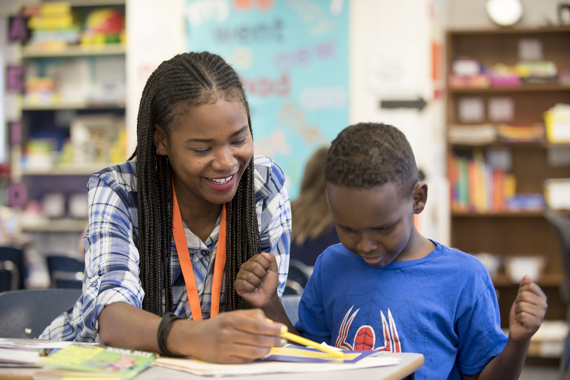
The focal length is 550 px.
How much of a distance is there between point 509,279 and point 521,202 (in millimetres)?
608

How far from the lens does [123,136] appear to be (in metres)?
4.36

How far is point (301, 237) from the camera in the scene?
2.53 meters

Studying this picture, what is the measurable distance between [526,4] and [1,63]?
4.65m

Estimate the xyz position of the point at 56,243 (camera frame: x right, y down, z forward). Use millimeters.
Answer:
(-1882, 446, 4527)

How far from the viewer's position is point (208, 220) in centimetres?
142

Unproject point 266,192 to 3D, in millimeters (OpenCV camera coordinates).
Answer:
(-50, 7, 1459)

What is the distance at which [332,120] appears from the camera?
3.43 meters

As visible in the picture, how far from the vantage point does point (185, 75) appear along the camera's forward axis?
1276 mm

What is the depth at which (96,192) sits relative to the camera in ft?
4.19

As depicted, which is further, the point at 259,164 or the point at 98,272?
the point at 259,164

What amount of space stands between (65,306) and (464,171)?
3.43 m

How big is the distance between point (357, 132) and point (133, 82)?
2959 millimetres

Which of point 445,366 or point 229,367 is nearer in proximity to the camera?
point 229,367

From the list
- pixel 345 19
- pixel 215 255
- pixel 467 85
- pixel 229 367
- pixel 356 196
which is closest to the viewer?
pixel 229 367

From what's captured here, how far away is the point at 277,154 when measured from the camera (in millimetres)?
3533

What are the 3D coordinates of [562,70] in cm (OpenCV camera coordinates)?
(219, -94, 433)

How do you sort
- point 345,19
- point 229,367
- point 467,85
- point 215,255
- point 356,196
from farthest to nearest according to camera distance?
point 467,85 > point 345,19 > point 215,255 > point 356,196 > point 229,367

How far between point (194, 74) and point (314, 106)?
225 centimetres

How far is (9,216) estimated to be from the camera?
411cm

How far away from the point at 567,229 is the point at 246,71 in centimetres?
212

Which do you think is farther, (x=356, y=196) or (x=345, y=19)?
(x=345, y=19)

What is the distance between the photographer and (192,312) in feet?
4.30
